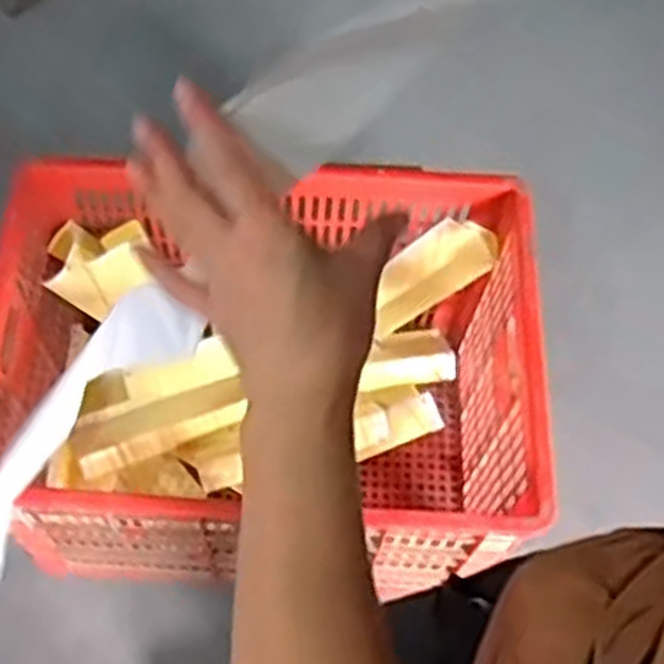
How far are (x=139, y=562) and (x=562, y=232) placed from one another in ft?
2.99

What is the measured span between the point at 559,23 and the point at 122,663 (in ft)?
4.83

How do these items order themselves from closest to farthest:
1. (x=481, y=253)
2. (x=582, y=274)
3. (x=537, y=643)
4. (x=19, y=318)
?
(x=537, y=643) → (x=19, y=318) → (x=481, y=253) → (x=582, y=274)

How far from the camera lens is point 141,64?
177.6 cm

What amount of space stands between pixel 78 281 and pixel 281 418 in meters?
0.94

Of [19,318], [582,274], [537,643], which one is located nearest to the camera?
[537,643]

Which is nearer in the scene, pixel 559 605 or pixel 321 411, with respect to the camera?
pixel 321 411

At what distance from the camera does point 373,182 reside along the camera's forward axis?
3.962 feet

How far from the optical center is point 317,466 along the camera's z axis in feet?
1.24

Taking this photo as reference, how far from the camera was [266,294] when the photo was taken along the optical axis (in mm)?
410

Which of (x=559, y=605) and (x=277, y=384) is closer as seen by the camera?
(x=277, y=384)

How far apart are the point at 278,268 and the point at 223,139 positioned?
68mm

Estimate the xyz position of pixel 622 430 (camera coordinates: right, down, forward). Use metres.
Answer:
(0.483, 0.167, 1.580)

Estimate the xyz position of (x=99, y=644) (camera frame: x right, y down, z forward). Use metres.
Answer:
(-0.338, 0.455, 1.275)

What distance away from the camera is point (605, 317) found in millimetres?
1618

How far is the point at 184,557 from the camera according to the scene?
119.0 centimetres

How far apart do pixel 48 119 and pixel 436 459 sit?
3.190 ft

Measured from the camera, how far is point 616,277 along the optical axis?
1.63 m

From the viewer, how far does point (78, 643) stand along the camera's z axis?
1.27m

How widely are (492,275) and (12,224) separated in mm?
652

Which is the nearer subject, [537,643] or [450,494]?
[537,643]

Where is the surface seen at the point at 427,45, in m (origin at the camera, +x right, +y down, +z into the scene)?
(0.204, -0.625, 2.043)

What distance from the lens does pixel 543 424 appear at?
3.469 feet
